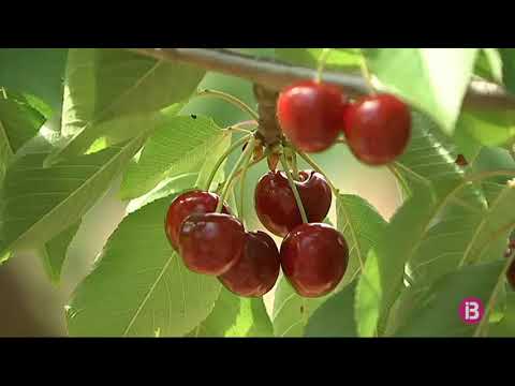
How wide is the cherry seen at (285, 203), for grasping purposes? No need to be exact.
The cherry seen at (285, 203): about 24 mm.
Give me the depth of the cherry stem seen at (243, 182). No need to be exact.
It's about 485 mm away.
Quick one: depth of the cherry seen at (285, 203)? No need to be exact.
The cherry seen at (285, 203) sits about 485 mm away.
